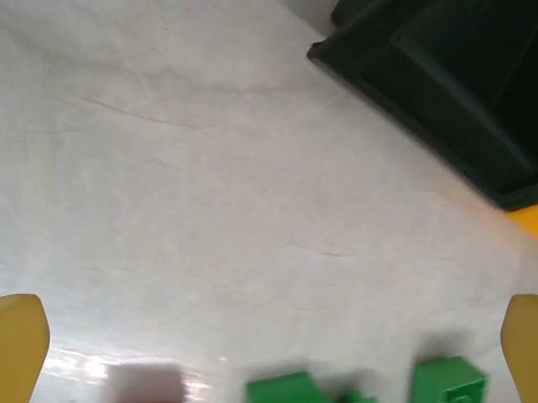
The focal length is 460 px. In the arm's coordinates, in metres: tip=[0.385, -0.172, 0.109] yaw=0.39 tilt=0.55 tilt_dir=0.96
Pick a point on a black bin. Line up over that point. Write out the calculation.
Black bin: at (510, 78)
Spot straight below the gripper: (165, 209)
Gap right in the image ≈ 0.170 m
Gap up in the image ≈ 0.046 m
Image right, in the arm's axes = (cos(yaw), sin(yaw)) = (cos(0.39), sin(0.39)) = (0.925, 0.380)
Image up, in the arm's axes = (-sin(yaw), cos(yaw)) = (-0.380, 0.925)
Move = gap right × image right + gap up × image up = 0.170 × (0.925, 0.380) + 0.046 × (-0.380, 0.925) = (0.140, 0.107) m
Target = tip + move = (0.385, -0.172) + (0.140, 0.107) = (0.525, -0.065) m
Length of the move = √(0.140² + 0.107²) = 0.176 m
Lined up already (within 0.02 m)? 0.176 ≥ 0.02, so no
